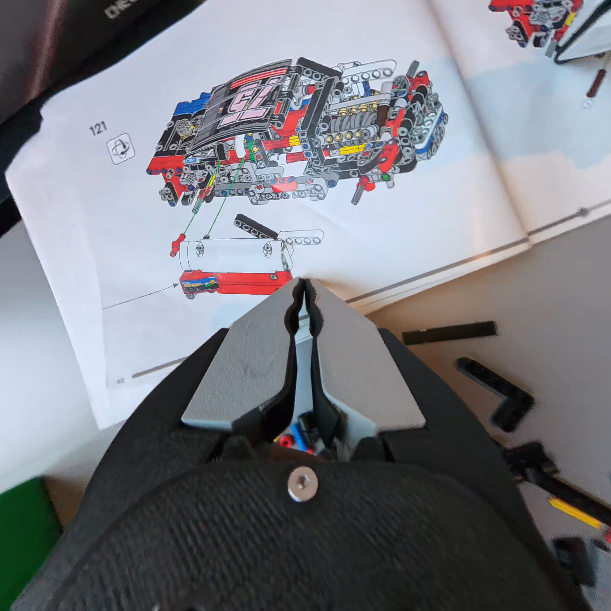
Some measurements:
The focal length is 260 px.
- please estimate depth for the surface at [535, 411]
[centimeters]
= 14.1
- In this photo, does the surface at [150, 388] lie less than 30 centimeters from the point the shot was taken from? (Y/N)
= Y
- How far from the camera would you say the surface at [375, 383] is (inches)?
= 2.9
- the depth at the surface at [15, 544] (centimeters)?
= 15.3
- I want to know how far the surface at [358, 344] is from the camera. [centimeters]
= 8.9
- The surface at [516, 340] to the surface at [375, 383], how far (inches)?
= 4.7
